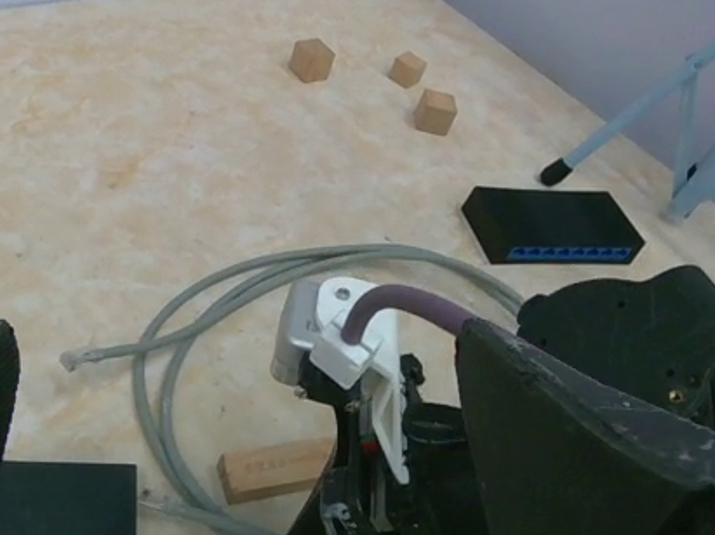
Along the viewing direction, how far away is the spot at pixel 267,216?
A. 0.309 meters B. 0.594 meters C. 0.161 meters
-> B
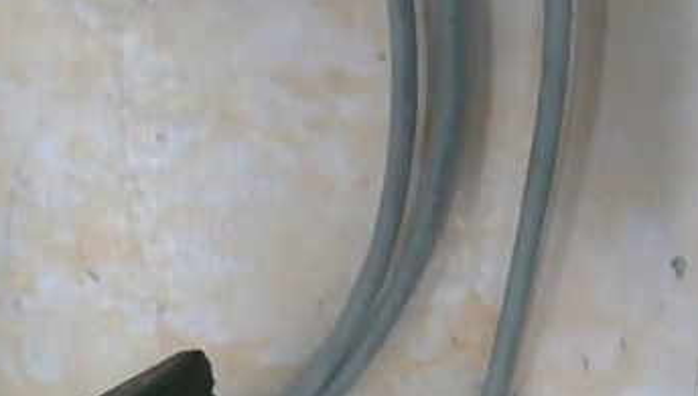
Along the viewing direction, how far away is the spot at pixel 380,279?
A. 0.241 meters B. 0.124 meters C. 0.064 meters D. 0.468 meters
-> A
